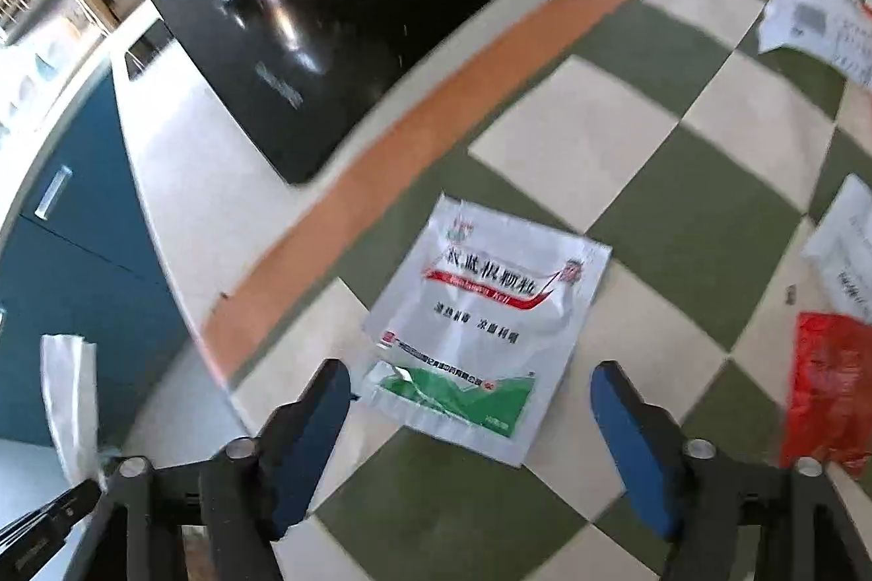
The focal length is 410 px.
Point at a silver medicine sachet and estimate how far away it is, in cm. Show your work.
Location: (478, 319)
Edge pixels: (430, 435), (516, 217)
Span in the image = √((516 − 430)² + (435 − 217)²) = 234 px
Actual span ≈ 8.6 cm
Distance = focal length × actual span ÷ span in the image = 410 × 8.6 ÷ 234 = 15.1 cm
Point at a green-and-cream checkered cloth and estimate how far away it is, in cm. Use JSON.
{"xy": [670, 220], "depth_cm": 14.4}
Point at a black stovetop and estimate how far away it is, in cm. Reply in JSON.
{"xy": [313, 35], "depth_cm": 22.9}
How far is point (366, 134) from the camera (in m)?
0.184
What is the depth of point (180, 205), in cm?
20.3
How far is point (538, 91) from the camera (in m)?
0.175
